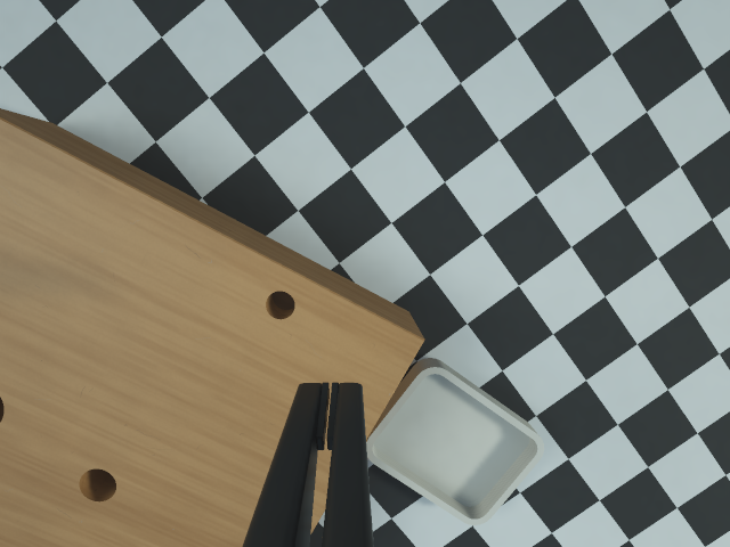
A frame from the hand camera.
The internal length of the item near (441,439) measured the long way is 63mm.
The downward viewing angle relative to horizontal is 81°.
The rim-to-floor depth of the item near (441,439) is 8mm.
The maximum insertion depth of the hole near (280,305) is 13mm.
